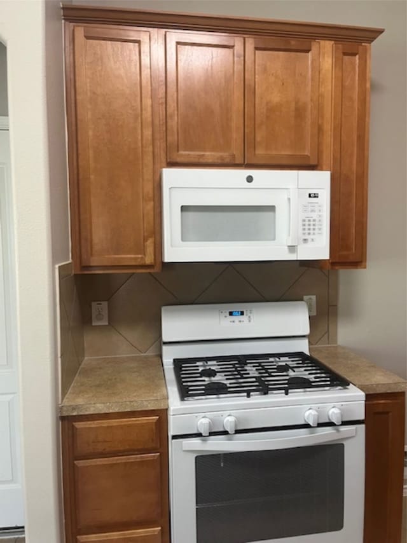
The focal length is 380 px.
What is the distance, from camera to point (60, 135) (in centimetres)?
145

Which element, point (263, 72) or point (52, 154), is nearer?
point (52, 154)

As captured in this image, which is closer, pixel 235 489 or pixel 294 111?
pixel 235 489

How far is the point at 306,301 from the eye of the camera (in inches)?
81.0

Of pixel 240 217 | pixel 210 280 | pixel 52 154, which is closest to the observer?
pixel 52 154

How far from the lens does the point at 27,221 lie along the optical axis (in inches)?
51.1

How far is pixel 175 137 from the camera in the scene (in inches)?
61.7

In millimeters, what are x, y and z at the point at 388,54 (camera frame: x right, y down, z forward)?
(996, -1167, 2025)

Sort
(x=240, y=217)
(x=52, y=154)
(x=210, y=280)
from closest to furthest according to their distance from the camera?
1. (x=52, y=154)
2. (x=240, y=217)
3. (x=210, y=280)

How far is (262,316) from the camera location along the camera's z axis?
1.88 meters

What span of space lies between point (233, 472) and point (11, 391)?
4.27ft

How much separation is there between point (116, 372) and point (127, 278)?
1.56ft

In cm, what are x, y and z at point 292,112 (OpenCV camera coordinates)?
(39, -69, 164)

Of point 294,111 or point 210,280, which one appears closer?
point 294,111

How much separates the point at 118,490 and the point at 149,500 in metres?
0.12

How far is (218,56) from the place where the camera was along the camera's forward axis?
1573 mm

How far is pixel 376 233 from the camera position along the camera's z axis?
2086mm

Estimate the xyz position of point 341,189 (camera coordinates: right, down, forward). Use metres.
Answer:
(0.62, -0.37, 1.70)

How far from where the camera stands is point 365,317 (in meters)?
2.12

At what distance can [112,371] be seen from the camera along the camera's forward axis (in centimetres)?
171

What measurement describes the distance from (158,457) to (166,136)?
4.15 ft

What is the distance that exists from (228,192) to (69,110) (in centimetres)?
72

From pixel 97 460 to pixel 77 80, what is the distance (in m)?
1.46
